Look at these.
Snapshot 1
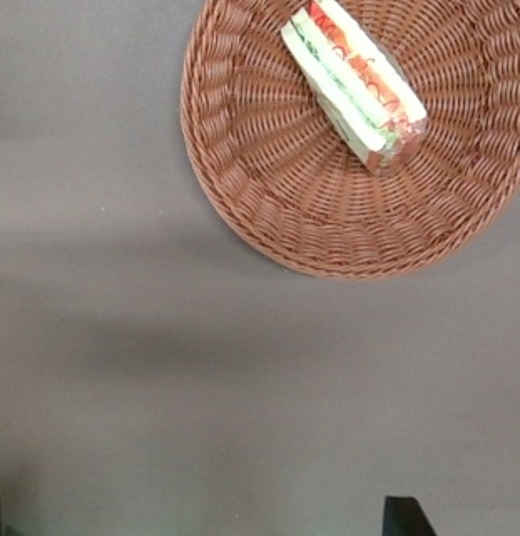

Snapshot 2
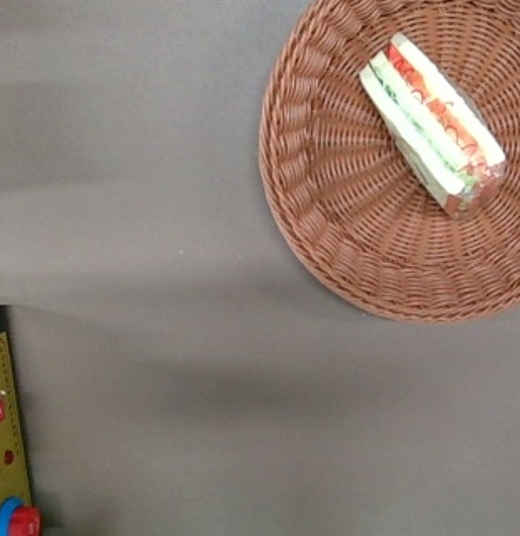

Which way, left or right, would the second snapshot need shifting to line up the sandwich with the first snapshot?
left
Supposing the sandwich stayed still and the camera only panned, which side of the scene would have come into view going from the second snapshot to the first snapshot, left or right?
right
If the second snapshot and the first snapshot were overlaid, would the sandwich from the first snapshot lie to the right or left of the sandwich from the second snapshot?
left
